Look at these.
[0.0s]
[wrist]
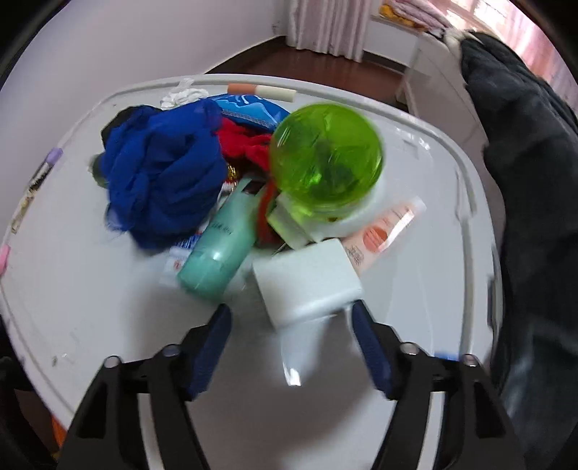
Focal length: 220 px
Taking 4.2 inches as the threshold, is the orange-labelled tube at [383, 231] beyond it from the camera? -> yes
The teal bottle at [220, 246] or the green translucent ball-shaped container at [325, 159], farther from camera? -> the teal bottle
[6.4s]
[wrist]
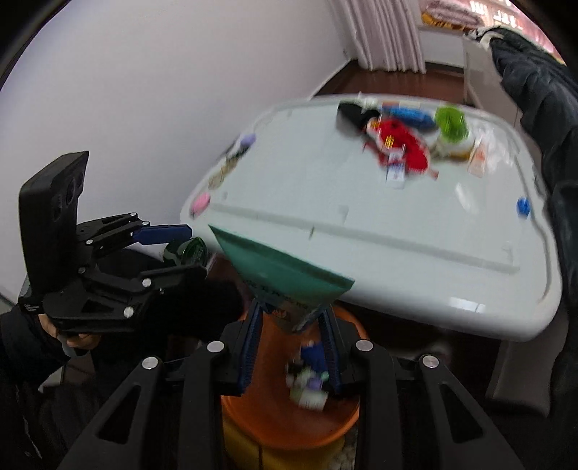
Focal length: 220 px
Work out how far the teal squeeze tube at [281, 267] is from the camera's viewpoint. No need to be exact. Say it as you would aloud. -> three inches
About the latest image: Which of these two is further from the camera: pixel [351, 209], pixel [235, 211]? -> pixel [235, 211]
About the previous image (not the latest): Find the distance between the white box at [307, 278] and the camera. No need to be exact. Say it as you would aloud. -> four inches
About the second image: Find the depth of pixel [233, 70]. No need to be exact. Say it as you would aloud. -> twenty-five inches
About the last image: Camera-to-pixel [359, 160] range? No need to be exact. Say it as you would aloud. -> thirteen inches
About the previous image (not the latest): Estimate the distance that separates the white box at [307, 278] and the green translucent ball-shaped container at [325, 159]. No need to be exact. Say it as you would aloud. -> two inches
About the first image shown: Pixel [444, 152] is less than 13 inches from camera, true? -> yes
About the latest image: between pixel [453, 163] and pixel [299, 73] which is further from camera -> pixel [299, 73]
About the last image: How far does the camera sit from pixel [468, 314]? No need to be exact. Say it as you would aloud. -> six inches
